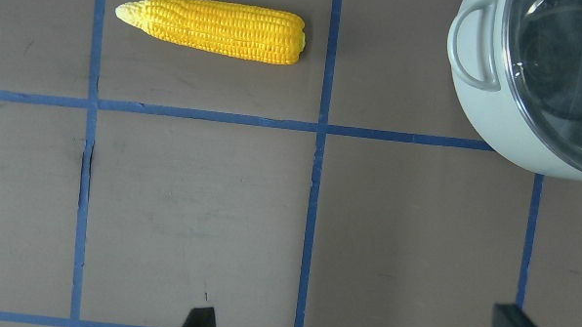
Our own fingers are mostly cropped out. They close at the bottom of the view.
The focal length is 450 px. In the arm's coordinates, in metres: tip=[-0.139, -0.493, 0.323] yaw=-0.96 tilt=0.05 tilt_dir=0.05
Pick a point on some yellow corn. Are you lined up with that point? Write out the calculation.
Yellow corn: at (230, 29)
Going straight down, the gripper lands at: (318, 189)
Offset right in the picture ≈ -0.082 m
Offset up in the picture ≈ 0.158 m
Picture right, in the arm's axes = (cos(yaw), sin(yaw)) = (cos(-0.96), sin(-0.96)) = (0.574, -0.819)
Picture up, in the arm's axes = (-sin(yaw), cos(yaw)) = (0.819, 0.574)
Move = offset right × picture right + offset up × picture up = -0.082 × (0.574, -0.819) + 0.158 × (0.819, 0.574) = (0.082, 0.158) m
New position = tip + move = (-0.139, -0.493) + (0.082, 0.158) = (-0.057, -0.335) m
Distance to move = √(0.082² + 0.158²) = 0.178 m
Lined up (within 0.02 m)? 0.178 ≥ 0.02, so no
